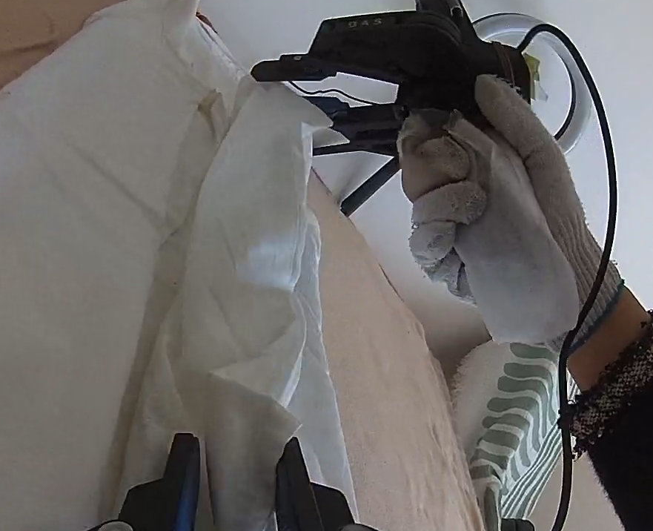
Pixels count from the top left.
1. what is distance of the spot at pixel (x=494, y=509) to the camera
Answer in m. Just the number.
0.784
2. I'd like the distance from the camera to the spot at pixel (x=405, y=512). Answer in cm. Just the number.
35.5
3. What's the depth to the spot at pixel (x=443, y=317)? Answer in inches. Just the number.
41.5
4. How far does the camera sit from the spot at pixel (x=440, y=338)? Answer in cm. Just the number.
110.3
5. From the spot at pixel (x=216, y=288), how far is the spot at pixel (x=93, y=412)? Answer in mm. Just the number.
64
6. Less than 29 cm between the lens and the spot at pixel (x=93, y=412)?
yes
